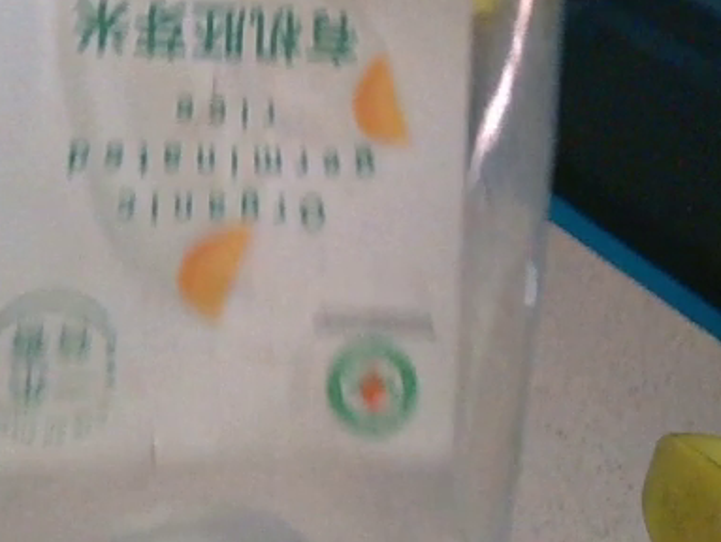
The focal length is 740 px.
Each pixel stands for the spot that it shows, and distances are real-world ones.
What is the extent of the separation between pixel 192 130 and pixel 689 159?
2.367ft

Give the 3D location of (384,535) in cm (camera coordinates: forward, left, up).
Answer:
(9.4, -0.3, -3.2)

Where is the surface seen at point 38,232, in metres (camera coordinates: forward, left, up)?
(0.077, 0.035, 0.004)

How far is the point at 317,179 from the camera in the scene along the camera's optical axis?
3.27 inches

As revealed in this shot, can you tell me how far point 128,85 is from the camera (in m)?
0.076

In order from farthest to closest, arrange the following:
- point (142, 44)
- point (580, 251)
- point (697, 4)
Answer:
point (580, 251), point (697, 4), point (142, 44)

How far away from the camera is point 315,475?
0.293ft

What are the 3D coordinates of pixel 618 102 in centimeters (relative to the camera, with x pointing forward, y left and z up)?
(72.9, -24.8, 16.4)

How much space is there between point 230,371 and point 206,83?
33 mm

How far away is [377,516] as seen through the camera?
0.306ft

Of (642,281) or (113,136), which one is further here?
(642,281)

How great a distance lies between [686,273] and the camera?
768 mm

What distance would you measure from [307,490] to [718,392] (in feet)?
2.133

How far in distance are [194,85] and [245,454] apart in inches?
1.69

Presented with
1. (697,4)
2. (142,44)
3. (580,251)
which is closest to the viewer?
(142,44)

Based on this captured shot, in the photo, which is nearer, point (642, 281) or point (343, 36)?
point (343, 36)

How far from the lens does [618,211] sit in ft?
2.554

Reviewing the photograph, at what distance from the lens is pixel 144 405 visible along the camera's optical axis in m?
0.083

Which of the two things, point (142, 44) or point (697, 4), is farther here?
point (697, 4)

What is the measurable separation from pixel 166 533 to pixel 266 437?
16 millimetres

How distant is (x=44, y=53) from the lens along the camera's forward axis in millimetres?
74

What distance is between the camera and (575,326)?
0.652 m

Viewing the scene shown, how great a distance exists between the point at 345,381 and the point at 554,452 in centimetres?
49.1
